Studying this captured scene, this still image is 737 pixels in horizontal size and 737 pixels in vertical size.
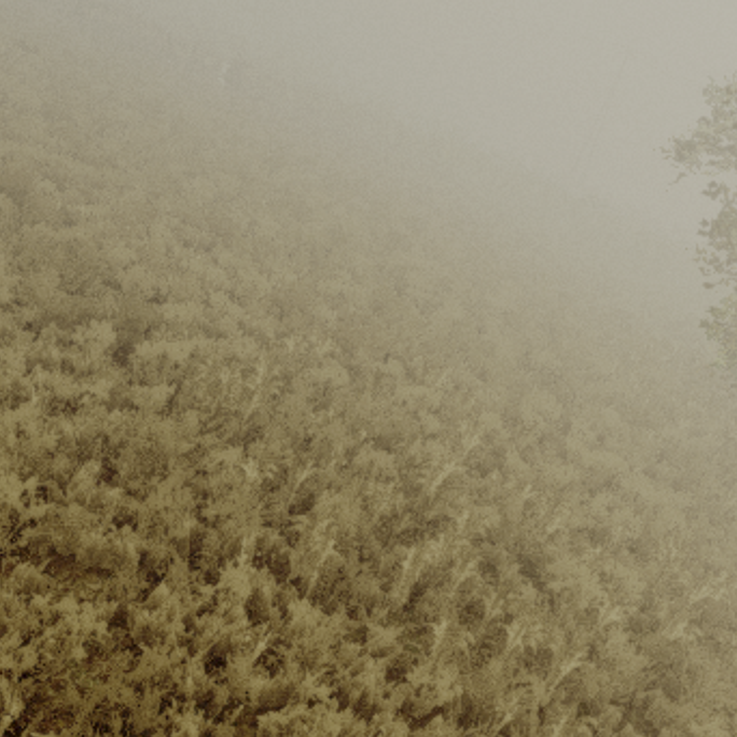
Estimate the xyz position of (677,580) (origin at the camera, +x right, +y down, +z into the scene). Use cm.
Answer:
(367, 250, 785)

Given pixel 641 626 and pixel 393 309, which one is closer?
pixel 641 626

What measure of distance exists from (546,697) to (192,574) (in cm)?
316

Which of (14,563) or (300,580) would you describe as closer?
(14,563)

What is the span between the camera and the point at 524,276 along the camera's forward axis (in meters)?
20.0

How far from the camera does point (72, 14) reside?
1346 inches

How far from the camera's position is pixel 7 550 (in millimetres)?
5809

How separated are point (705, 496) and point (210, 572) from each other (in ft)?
26.5

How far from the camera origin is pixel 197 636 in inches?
216

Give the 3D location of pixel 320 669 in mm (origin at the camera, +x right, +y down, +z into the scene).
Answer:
(-345, 2363, 5608)

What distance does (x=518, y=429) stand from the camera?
9.89 metres

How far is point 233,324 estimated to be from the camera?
1036cm

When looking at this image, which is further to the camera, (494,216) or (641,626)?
(494,216)

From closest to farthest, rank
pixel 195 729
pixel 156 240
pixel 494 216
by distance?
pixel 195 729, pixel 156 240, pixel 494 216

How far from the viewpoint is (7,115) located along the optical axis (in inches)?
624

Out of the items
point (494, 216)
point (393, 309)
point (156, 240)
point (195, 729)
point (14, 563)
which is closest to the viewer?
point (195, 729)

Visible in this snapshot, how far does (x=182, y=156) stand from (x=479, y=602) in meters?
14.5

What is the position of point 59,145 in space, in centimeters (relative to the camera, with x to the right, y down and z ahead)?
(-620, -458, 1475)

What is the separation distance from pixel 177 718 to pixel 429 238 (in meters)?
17.0

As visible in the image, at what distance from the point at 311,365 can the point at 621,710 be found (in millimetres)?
5897

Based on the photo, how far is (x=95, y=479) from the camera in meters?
6.42

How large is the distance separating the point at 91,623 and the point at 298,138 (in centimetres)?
2459

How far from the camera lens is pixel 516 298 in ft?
56.8
